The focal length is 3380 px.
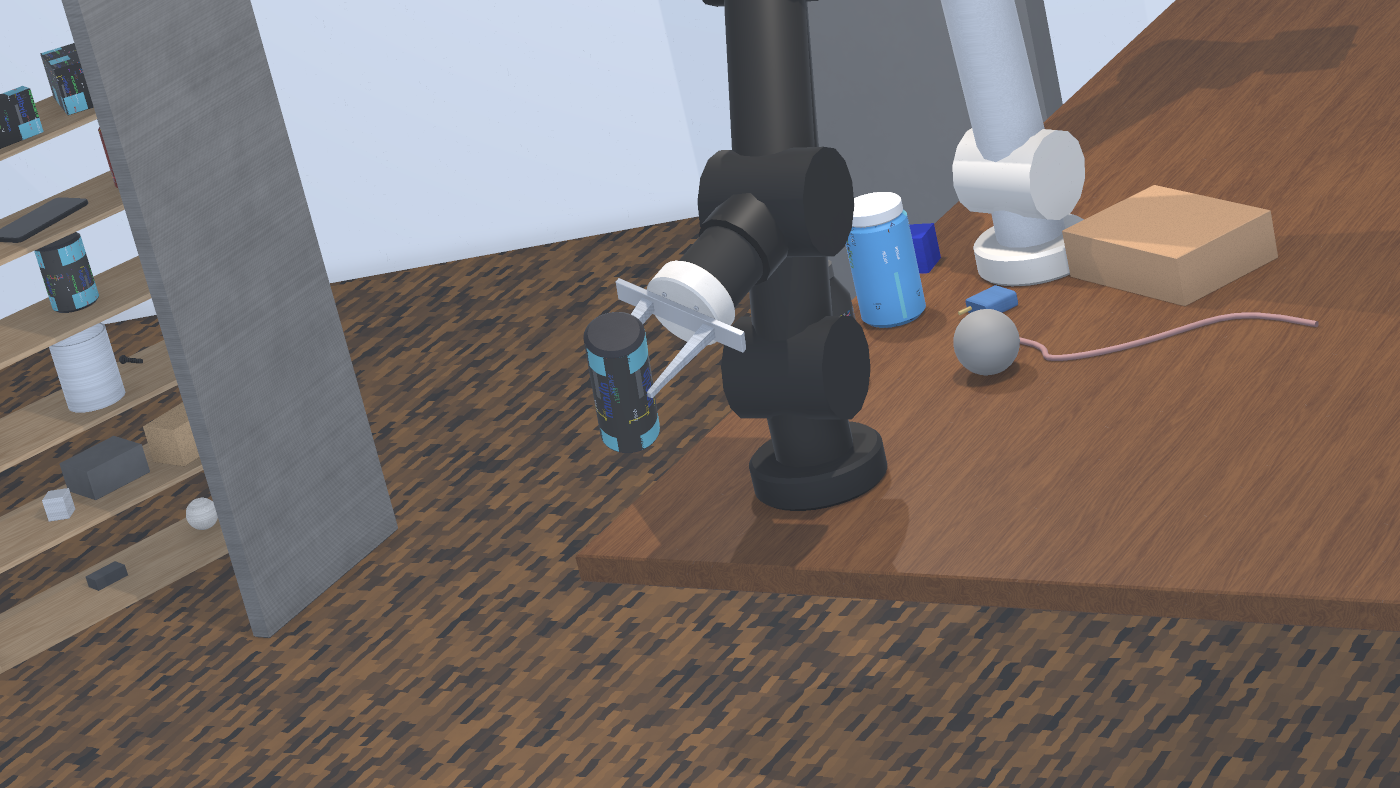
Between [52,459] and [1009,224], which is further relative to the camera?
[52,459]

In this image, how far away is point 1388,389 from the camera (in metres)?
3.179

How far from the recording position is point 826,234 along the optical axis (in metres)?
3.039

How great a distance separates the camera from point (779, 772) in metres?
4.350

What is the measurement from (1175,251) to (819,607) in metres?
1.405

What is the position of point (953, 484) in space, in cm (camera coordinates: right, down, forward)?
(24.0, 8.6, 319.5)

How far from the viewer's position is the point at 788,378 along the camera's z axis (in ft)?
10.397

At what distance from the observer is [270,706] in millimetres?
4844

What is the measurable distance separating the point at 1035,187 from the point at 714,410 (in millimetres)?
1964

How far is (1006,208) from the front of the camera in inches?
141.60

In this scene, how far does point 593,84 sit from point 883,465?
310.3 centimetres

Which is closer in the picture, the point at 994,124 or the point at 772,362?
the point at 772,362

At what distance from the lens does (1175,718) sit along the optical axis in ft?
13.966

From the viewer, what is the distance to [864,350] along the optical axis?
3.224 meters

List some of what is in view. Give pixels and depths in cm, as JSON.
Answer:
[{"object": "box", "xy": [1170, 244], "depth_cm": 348.0}, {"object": "ball", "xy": [986, 342], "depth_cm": 337.1}]

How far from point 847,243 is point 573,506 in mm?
1758

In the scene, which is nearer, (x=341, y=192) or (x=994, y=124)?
(x=994, y=124)

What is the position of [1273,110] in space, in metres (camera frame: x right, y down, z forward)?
(0.667, -0.330, 3.935)
